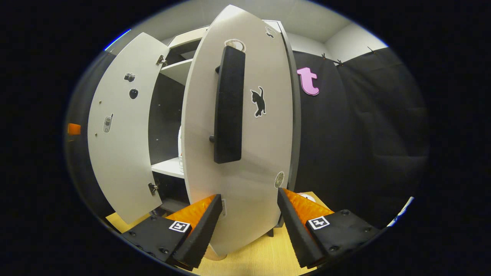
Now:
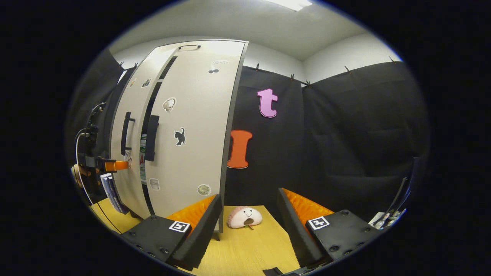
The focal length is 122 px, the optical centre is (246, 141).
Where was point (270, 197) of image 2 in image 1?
[320, 182]
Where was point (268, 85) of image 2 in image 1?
[304, 64]
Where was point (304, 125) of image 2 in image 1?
[347, 103]
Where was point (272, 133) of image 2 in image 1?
[319, 112]
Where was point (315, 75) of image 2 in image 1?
[341, 55]
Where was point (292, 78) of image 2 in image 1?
[324, 57]
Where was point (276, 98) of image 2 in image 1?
[315, 76]
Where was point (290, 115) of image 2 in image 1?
[332, 93]
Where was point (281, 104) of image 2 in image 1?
[321, 82]
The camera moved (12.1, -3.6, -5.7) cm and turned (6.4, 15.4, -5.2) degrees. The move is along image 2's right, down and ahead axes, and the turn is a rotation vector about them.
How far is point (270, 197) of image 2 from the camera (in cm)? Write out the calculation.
Match in image 1: (320, 182)
Lens distortion: too large to triangulate
Estimated depth ≈ 91.4 cm
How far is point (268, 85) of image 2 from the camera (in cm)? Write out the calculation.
Match in image 1: (304, 64)
Lens distortion: too large to triangulate
Estimated depth ≈ 99.9 cm
